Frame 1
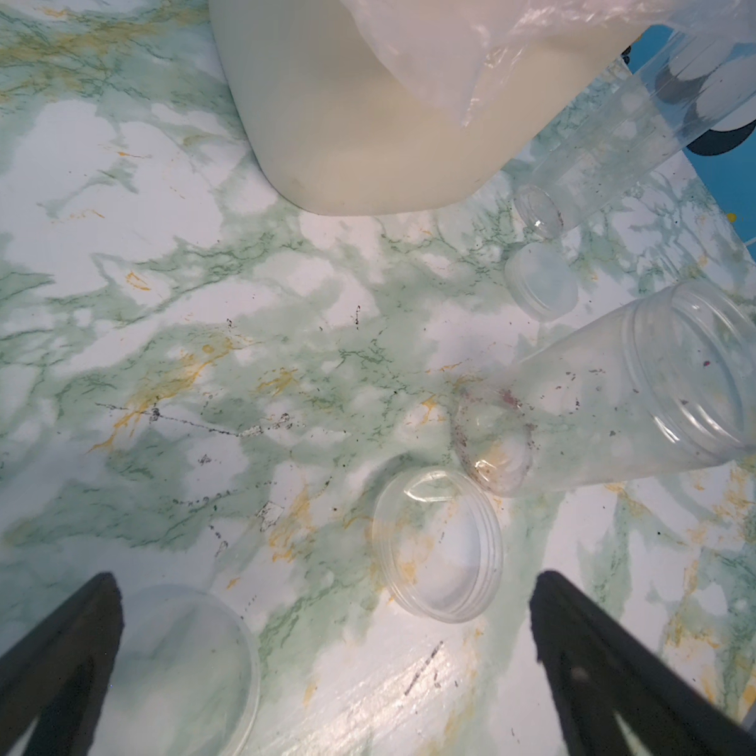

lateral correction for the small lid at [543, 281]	Right.
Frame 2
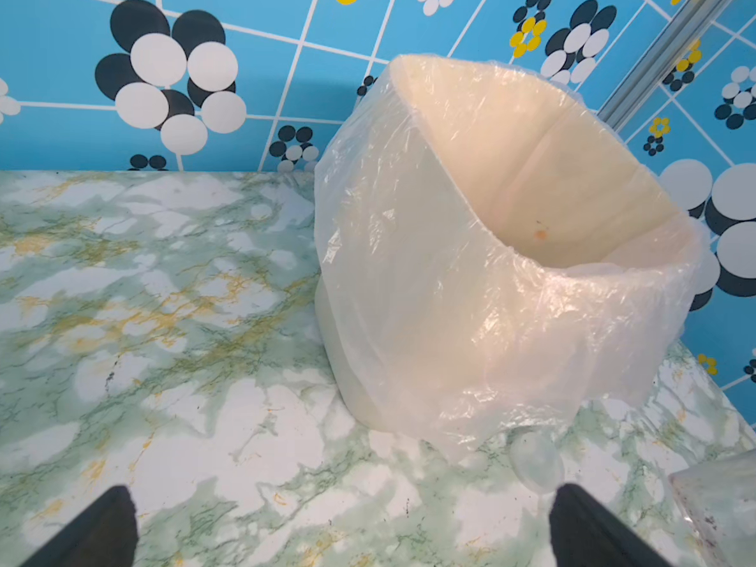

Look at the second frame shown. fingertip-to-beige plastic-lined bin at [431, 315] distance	16 cm.
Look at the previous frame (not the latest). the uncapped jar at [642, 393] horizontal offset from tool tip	Right 12 cm.
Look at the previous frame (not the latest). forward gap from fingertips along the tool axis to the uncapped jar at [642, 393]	7 cm.
